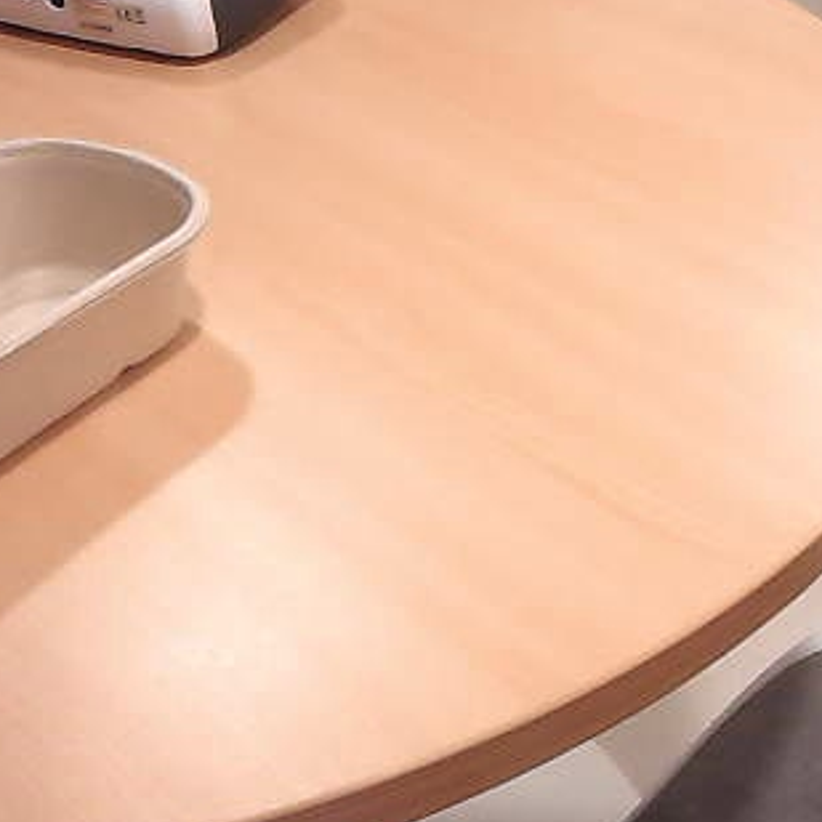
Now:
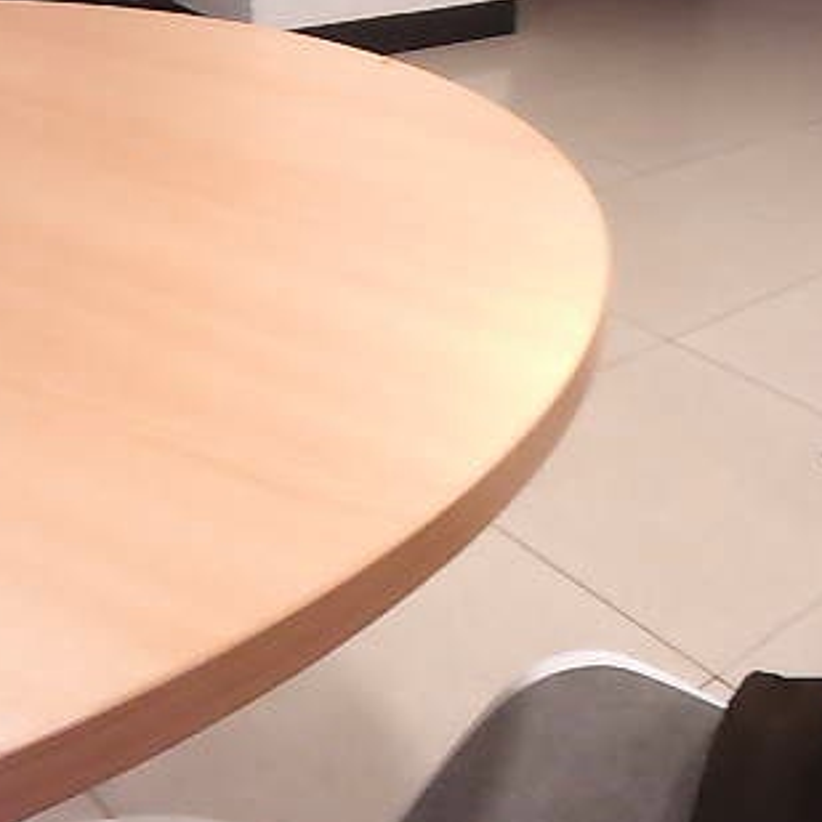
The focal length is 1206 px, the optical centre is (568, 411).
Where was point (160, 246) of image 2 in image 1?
[517, 208]
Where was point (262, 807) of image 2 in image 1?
hidden
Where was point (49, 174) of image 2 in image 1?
[414, 113]
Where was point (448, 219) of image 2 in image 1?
[803, 193]
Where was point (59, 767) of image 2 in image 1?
[426, 792]
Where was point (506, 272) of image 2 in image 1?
out of view
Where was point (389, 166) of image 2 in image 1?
[743, 121]
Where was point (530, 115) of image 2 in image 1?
out of view
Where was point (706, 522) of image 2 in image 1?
out of view
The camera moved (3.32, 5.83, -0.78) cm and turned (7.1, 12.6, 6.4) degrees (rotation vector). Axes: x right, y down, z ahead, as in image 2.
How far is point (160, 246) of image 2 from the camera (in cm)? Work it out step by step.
Match in image 1: (517, 208)
Lens distortion: small
With the camera's turn undone = (517, 208) rotated by (-7.1, -12.6, -6.4) degrees = (232, 377)
Disparity in y = 377 - 246 = 131 px
Pixels from centre = 377 - 411 = -34 px
Depth = (focal length * move down - pixels from centre * move ahead) / disparity = (1206 * 5.83 - (-34) * (-0.78)) / 131 = (7030.98 - 26.52) / 131 = 7004.46 / 131 = 53.5 cm
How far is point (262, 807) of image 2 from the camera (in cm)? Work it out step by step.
Match in image 1: hidden, so can't triangulate
Estimated depth ~ 124.7 cm
